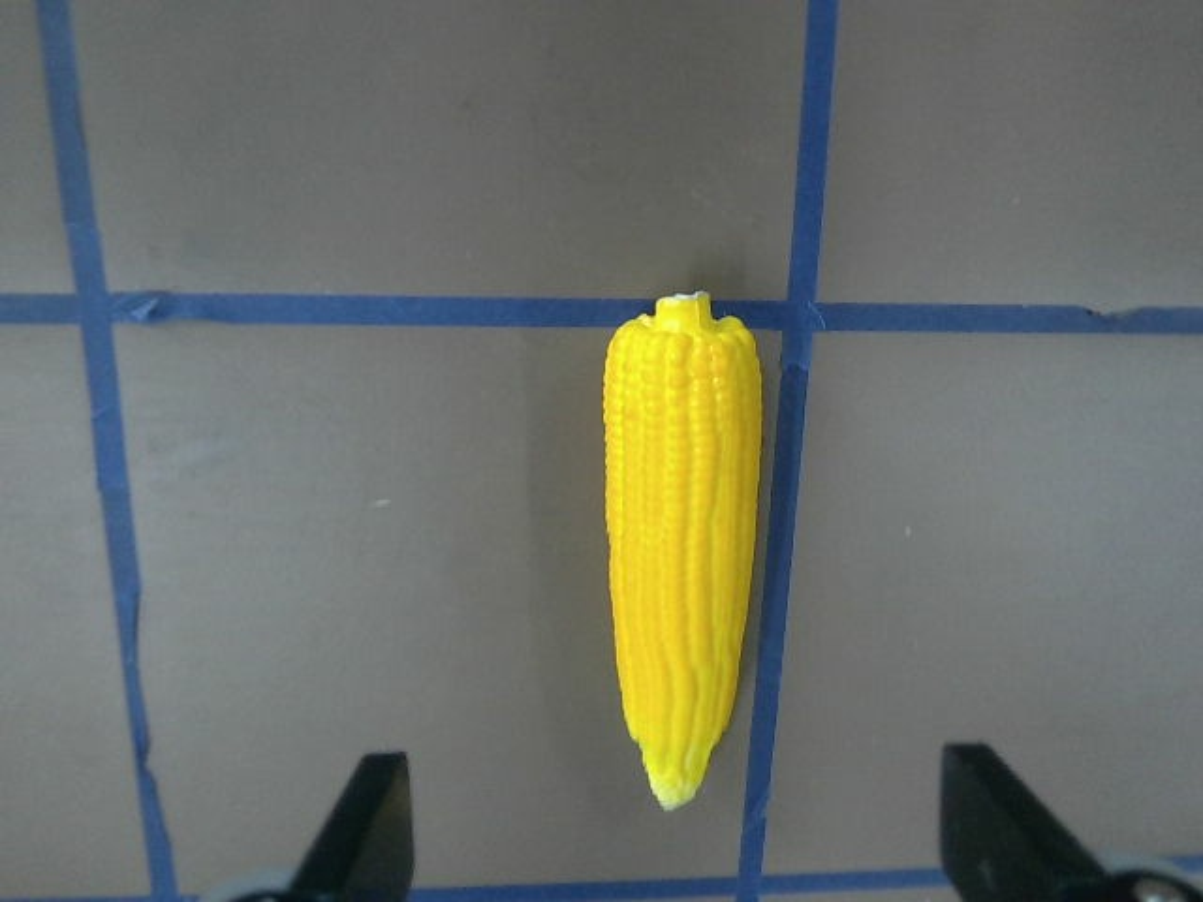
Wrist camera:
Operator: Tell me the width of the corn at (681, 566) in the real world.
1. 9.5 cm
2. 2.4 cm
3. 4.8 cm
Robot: 3
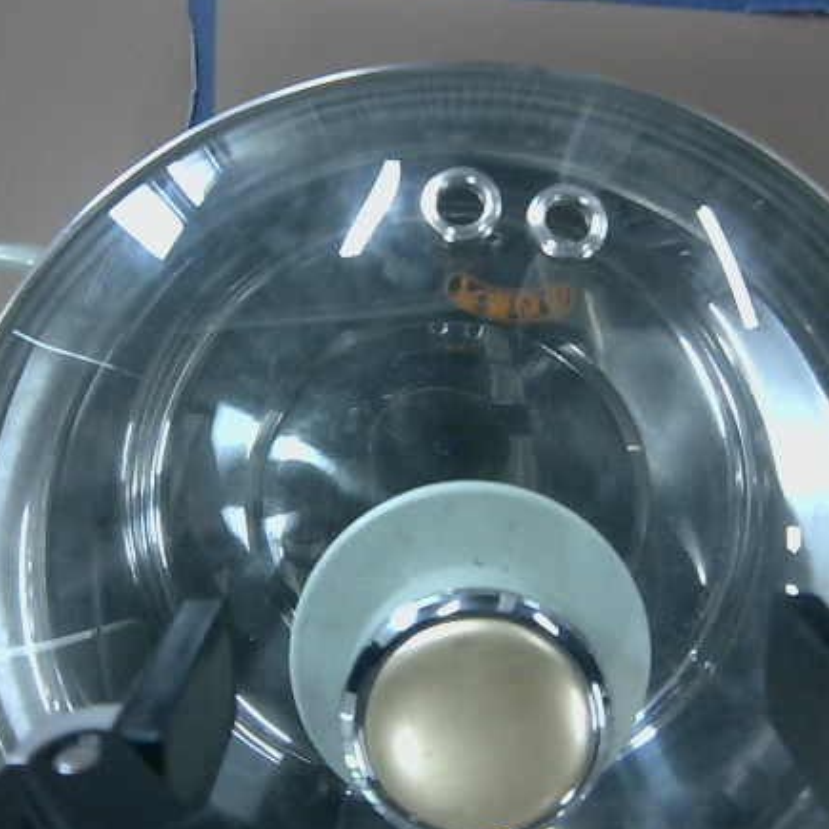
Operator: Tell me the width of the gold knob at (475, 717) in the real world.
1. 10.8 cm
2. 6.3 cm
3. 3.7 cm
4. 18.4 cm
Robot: 3
